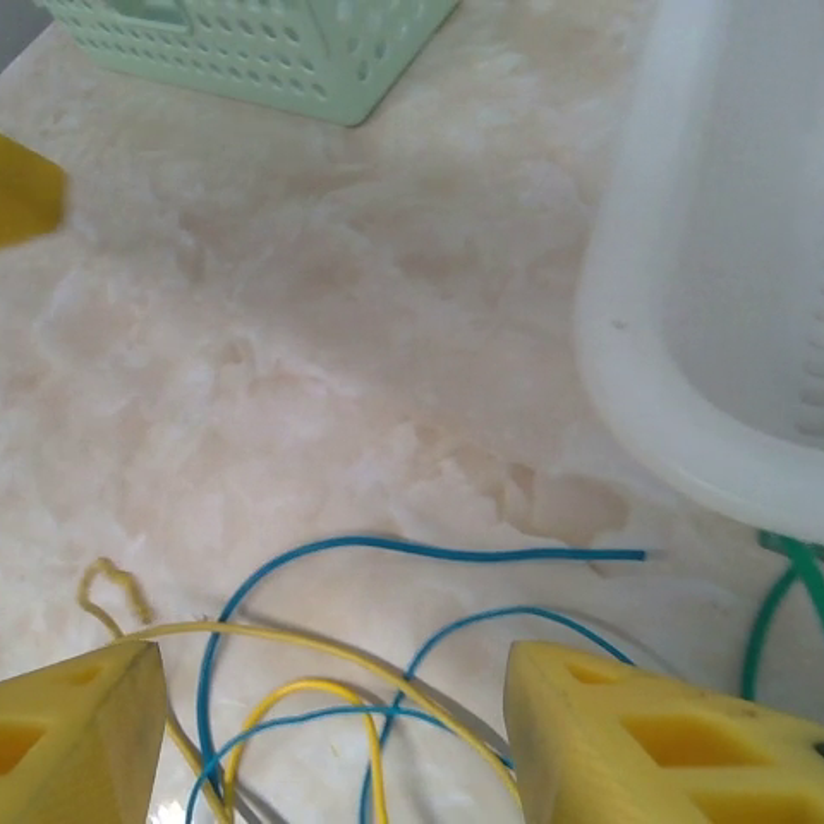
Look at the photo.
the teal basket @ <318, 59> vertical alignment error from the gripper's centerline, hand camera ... up: 0.086 m
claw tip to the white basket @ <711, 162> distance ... 0.123 m
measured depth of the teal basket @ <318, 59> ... 0.289 m
